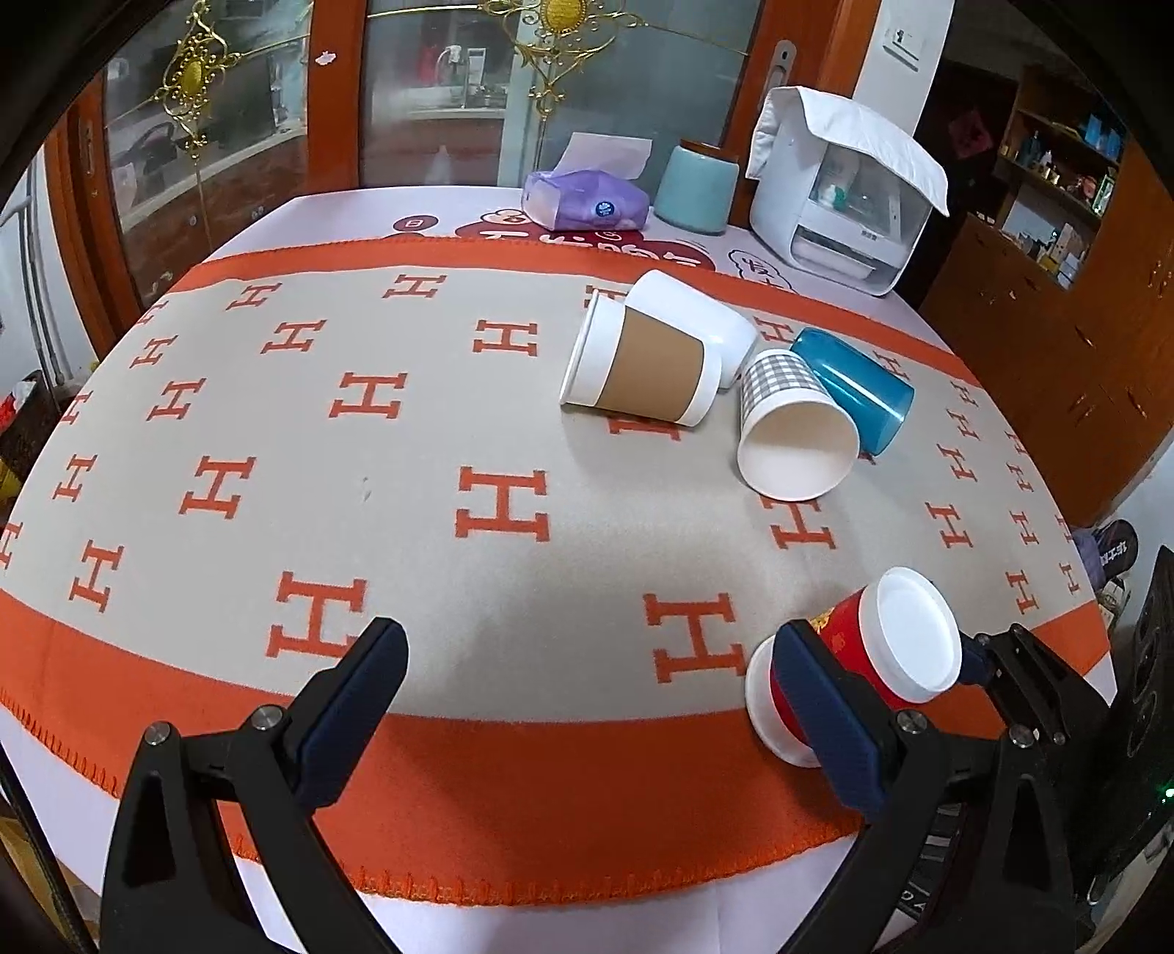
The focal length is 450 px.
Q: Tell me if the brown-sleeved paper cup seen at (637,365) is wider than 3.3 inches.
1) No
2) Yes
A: 1
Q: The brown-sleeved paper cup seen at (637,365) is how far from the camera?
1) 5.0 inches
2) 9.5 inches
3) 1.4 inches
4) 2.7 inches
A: 2
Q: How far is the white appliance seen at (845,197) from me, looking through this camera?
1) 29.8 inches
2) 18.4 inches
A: 2
